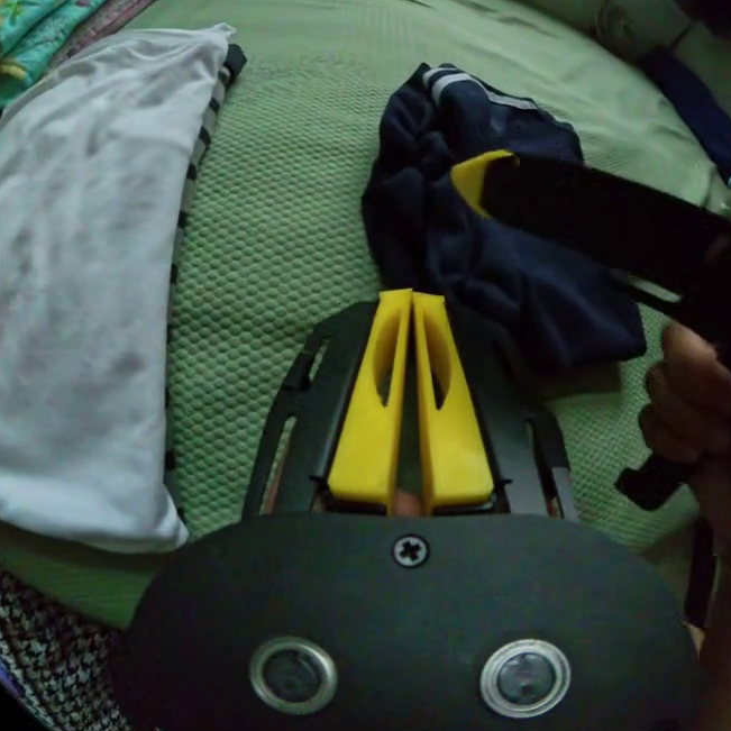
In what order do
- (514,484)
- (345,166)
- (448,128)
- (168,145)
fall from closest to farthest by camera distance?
(514,484), (168,145), (448,128), (345,166)

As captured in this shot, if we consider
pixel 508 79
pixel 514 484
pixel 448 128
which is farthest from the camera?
pixel 508 79

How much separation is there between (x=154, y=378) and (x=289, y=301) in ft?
0.258

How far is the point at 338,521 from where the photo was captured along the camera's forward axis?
0.058 metres

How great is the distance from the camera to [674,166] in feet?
1.018

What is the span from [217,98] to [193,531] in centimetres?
27.0

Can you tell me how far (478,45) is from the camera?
0.886 ft

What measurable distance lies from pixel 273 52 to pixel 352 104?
0.399 feet

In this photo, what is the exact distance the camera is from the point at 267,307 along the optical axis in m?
0.164

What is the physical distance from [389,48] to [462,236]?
284 millimetres

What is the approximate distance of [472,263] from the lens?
0.153 metres

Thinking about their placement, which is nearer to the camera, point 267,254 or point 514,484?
point 514,484

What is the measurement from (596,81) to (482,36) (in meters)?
0.308

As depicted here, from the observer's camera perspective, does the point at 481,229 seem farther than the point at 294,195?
No

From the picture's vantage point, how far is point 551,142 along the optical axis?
0.676 ft

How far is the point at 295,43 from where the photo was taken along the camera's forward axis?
0.209 meters

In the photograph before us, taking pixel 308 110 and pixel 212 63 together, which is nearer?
pixel 212 63

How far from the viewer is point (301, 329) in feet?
0.546

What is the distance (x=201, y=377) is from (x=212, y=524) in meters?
0.077

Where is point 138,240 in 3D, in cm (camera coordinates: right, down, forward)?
(-11.1, -5.3, 12.3)

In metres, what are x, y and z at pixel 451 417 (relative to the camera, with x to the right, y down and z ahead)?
(0.022, 0.014, 0.078)

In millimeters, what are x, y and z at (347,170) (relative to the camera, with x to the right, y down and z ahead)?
(-16, -128, 184)

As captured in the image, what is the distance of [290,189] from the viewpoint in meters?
0.175
